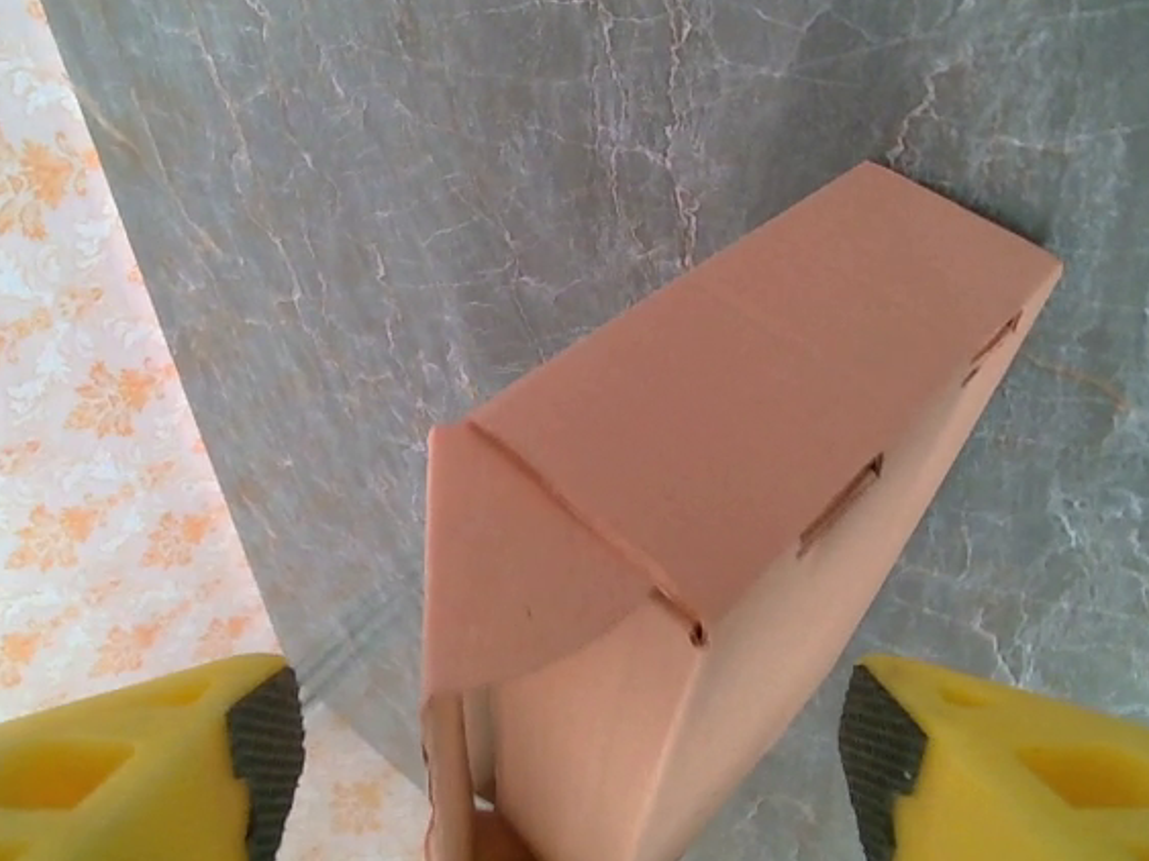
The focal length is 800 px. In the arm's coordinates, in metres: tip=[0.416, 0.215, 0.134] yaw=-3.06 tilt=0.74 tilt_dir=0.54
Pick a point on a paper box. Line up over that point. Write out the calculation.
Paper box: at (670, 519)
Going straight down, the gripper lands at: (931, 261)
Offset right in the picture ≈ 0.003 m
Offset up in the picture ≈ 0.019 m, ignoring height (the point only appears below the landing spot because of the viewpoint)
Picture right, in the arm's axes = (cos(yaw), sin(yaw)) = (cos(-3.06), sin(-3.06)) = (-0.997, -0.082)
Picture up, in the arm's axes = (-sin(yaw), cos(yaw)) = (0.082, -0.997)
Move = offset right * picture right + offset up * picture up = 0.003 * (-0.997, -0.082) + 0.019 * (0.082, -0.997) = (-0.001, -0.019) m
Target = tip + move = (0.416, 0.215) + (-0.001, -0.019) = (0.415, 0.196) m
Length of the move = sqrt((-0.001)^2 + (-0.019)^2) = 0.019 m
Already lined up (within 0.02 m)? 0.019 < 0.02, so yes
